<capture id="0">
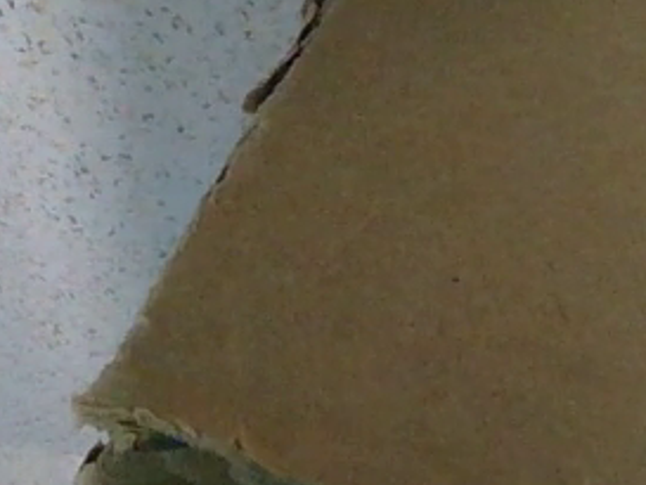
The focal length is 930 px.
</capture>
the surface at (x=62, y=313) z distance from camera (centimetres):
38.4
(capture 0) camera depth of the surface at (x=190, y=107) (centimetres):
27.5
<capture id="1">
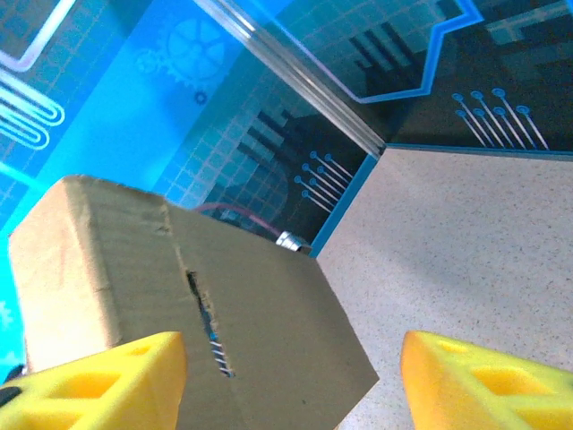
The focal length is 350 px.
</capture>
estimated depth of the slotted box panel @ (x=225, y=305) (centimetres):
18.8
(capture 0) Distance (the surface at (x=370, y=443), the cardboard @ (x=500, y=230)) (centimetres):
2.8
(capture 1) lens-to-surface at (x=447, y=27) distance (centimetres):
45.3
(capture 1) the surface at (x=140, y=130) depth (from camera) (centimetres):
72.0
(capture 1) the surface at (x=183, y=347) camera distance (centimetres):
9.2
